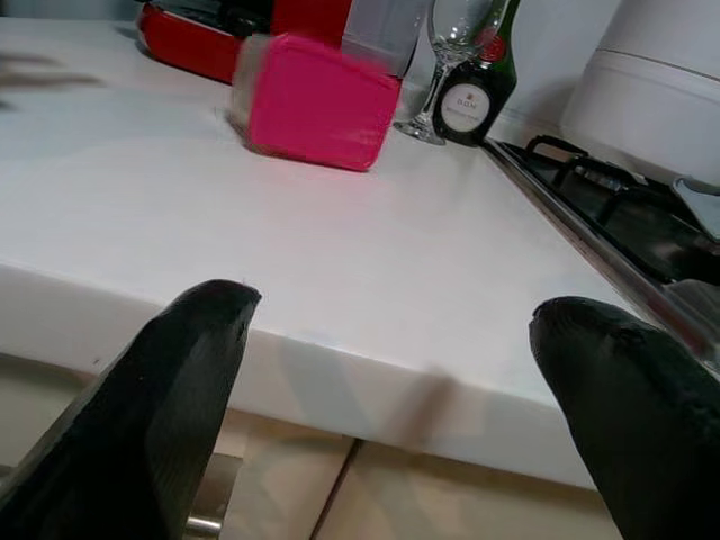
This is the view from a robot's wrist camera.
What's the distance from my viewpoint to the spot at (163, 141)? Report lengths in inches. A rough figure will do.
The spot at (163, 141) sits about 10 in away.
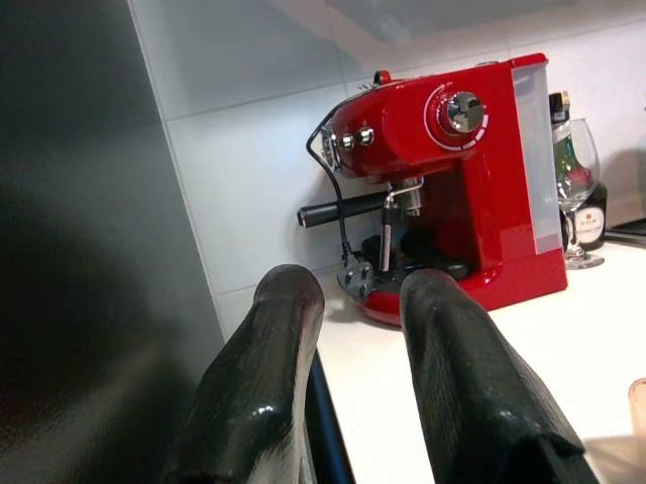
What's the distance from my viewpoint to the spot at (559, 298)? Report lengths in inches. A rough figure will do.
The spot at (559, 298) sits about 19 in away.
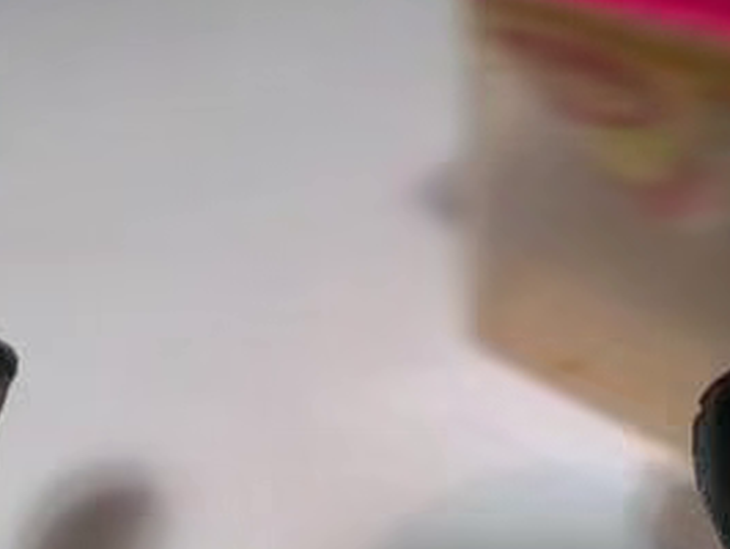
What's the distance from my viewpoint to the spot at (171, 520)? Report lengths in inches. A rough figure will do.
The spot at (171, 520) sits about 6 in away.
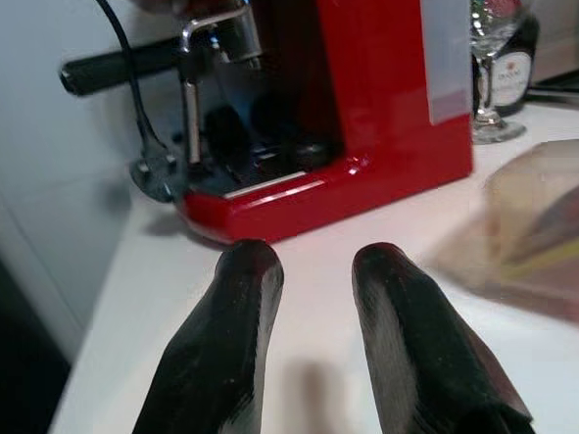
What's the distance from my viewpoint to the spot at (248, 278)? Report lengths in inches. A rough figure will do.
The spot at (248, 278) sits about 3 in away.
